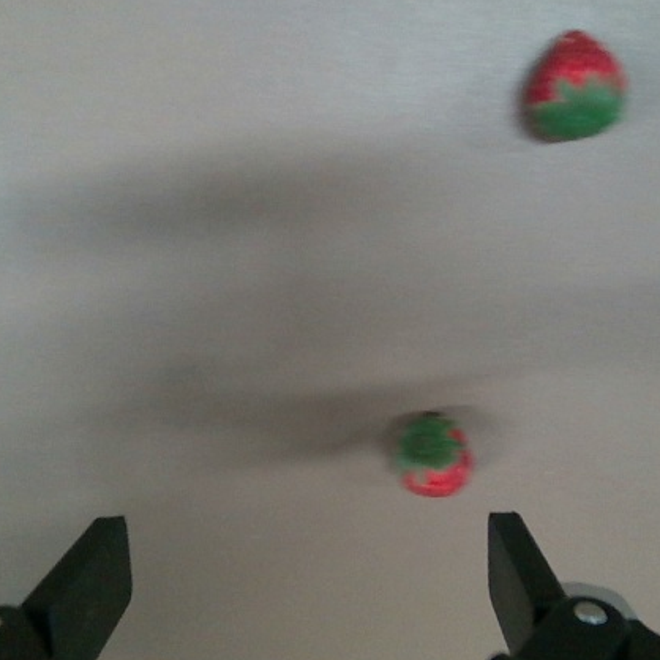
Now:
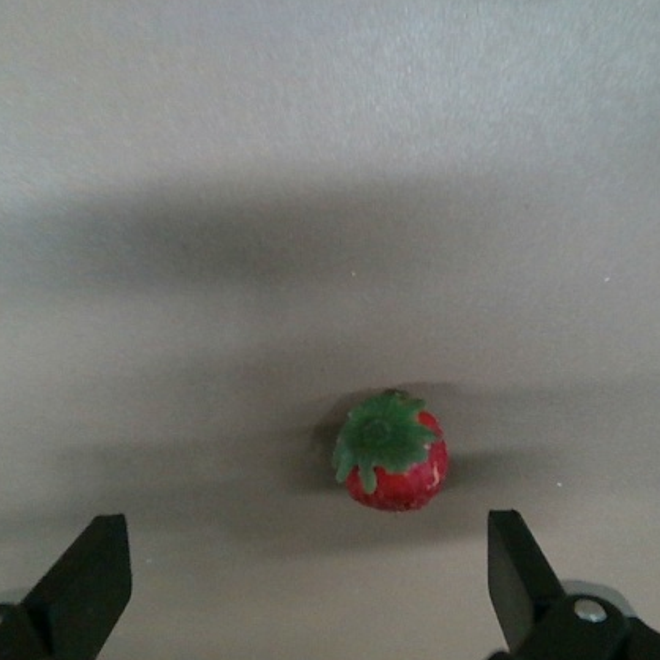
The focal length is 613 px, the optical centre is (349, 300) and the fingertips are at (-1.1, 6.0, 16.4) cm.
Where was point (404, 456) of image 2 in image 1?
[438, 460]
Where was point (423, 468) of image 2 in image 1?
[452, 468]
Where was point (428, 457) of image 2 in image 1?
[455, 461]
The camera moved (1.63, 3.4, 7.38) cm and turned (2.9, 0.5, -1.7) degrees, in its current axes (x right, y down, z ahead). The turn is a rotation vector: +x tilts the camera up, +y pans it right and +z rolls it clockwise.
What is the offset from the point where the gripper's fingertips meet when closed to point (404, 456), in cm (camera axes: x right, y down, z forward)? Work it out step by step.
In image 1: (438, 460)
Lens distortion: small
Without the rotation = (438, 460) rotated by (-2.9, -0.5, 1.7) degrees = (429, 496)
Parallax in y = 496 - 456 = 40 px
Pixels from centre = 496 - 300 = 196 px
Depth = (focal length × move down - pixels from centre × move ahead) / parallax = (613 × 3.4 - 196 × 7.38) / 40 = (2084.2 - 1446.48) / 40 = 637.72 / 40 = 15.9 cm
Right of the camera = (x - centre x) × depth / focal length = (404 - 349) × 15.9 / 613 = 1.4 cm
Down from the camera = (y - centre y) × depth / focal length = (456 - 300) × 15.9 / 613 = 4.0 cm
Offset = (right, down, depth) - fingertips = (1.4, 4.0, 15.9) - (-1.1, 6.0, 16.4) = (2.5, -2.0, -0.5) cm
Is that point where the fingertips would close? no
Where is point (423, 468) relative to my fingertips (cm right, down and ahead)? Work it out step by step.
In image 1: (452, 468)
Lens distortion: small
Without the rotation = (452, 468) rotated by (-2.9, -0.5, 1.7) degrees = (442, 505)
Parallax in y = 505 - 468 = 37 px
Pixels from centre = 505 - 300 = 205 px
Depth = (focal length × move down - pixels from centre × move ahead) / parallax = (613 × 3.4 - 205 × 7.38) / 37 = (2084.2 - 1512.9) / 37 = 571.3 / 37 = 15.4 cm
Right of the camera = (x - centre x) × depth / focal length = (423 - 349) × 15.4 / 613 = 1.9 cm
Down from the camera = (y - centre y) × depth / focal length = (468 - 300) × 15.4 / 613 = 4.2 cm
Offset = (right, down, depth) - fingertips = (1.9, 4.2, 15.4) - (-1.1, 6.0, 16.4) = (3.0, -1.8, -1.0) cm
Is that point where the fingertips would close? no
